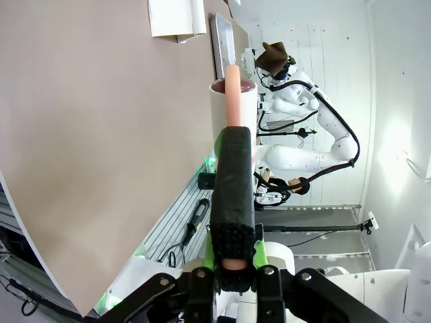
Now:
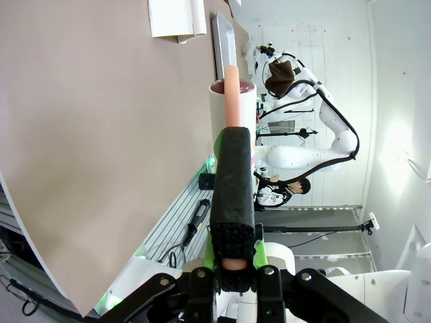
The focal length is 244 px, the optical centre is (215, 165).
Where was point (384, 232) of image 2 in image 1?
[383, 231]
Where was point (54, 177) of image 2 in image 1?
[54, 177]
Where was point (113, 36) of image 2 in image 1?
[113, 35]
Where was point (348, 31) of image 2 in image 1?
[347, 31]
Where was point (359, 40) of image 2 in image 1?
[358, 39]
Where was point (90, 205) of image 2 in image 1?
[90, 205]
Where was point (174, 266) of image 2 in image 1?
[173, 265]
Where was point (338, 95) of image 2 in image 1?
[337, 94]
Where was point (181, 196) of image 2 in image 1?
[180, 196]
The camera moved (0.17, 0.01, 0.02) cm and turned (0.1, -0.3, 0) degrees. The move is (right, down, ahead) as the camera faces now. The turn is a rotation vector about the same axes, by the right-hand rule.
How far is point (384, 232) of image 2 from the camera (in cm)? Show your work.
Match in image 1: (383, 231)
Lens distortion: too large to triangulate
Estimated depth ~ 280.9 cm
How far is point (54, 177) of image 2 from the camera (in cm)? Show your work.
Match in image 1: (54, 177)
Lens distortion: too large to triangulate
Estimated depth ~ 22.4 cm
